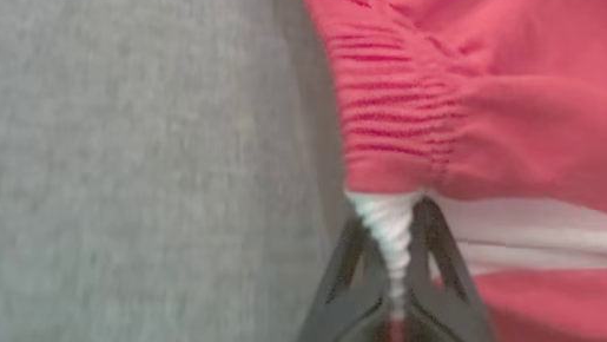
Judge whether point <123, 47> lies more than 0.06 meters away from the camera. Yes
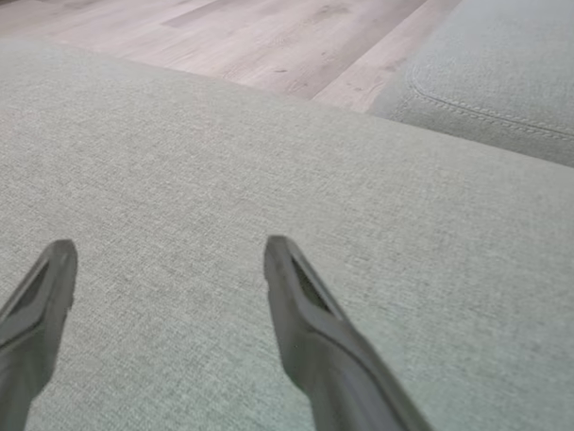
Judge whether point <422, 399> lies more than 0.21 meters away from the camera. No
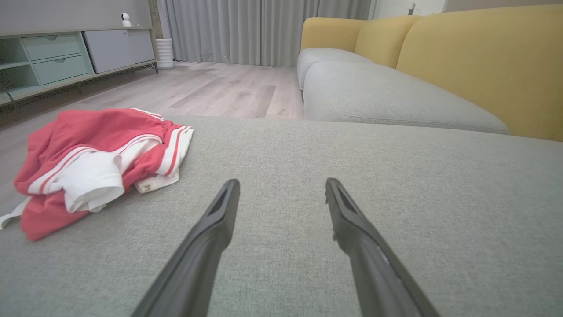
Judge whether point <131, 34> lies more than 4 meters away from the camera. No
